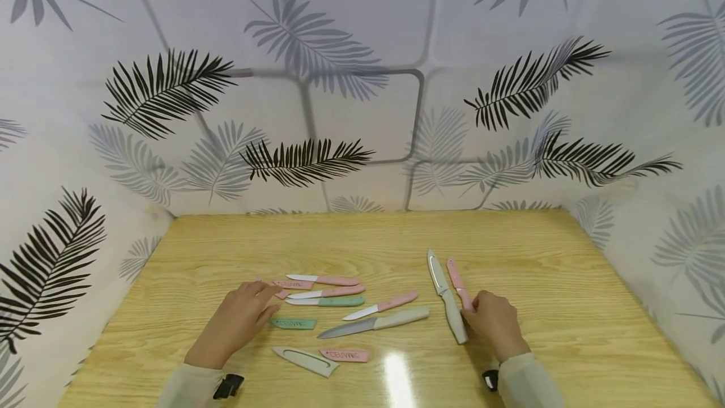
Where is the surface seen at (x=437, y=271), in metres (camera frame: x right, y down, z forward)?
(0.159, 0.155, 0.608)

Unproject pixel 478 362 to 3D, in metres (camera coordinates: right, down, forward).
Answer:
(0.195, 0.289, 0.485)

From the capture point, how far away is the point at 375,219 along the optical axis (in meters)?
0.73

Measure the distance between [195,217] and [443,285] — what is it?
624mm

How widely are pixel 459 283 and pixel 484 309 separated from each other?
11.7 cm

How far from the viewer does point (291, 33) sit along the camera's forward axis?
0.40 metres

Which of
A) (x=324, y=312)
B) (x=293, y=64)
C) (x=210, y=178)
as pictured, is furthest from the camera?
(x=210, y=178)

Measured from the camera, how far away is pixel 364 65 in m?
0.44

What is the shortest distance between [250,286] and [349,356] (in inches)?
8.26

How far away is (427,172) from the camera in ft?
2.04

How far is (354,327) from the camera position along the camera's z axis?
0.52 metres

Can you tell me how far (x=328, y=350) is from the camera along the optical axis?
495 mm

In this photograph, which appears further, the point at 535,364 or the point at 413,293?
the point at 413,293

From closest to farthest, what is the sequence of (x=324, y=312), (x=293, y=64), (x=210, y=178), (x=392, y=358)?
(x=293, y=64)
(x=392, y=358)
(x=324, y=312)
(x=210, y=178)

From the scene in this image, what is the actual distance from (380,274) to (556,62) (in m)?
0.50

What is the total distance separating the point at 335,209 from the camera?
2.416ft

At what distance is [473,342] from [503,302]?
0.10 metres

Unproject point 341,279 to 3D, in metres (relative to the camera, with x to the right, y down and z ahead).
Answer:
(-0.041, 0.168, 0.595)

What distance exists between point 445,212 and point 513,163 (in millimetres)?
221

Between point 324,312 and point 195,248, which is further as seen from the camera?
point 195,248

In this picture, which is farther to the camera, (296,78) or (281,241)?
(281,241)

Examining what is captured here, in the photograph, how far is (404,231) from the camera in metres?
0.70

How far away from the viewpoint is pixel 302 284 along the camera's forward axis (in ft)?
1.93
